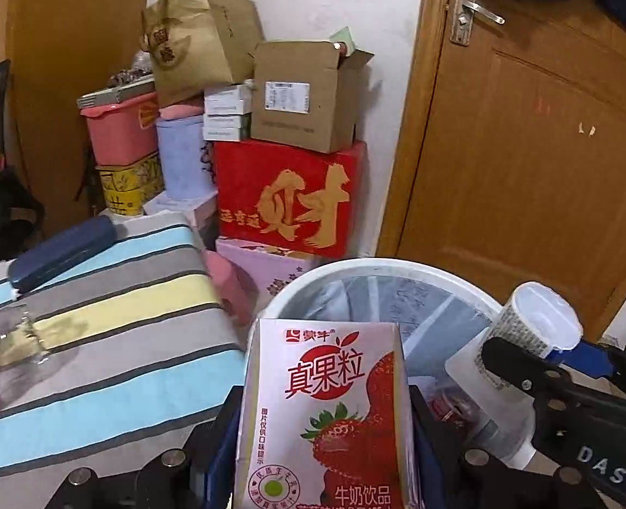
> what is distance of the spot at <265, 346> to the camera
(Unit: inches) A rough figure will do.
4 in.
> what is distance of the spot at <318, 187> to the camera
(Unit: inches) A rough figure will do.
33 in.
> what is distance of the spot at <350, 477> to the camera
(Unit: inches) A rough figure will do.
3 in.
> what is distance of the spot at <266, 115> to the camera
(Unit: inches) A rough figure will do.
31 in.
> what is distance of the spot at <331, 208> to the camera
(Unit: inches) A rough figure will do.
34 in.
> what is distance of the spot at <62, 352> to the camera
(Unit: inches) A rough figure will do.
8 in.
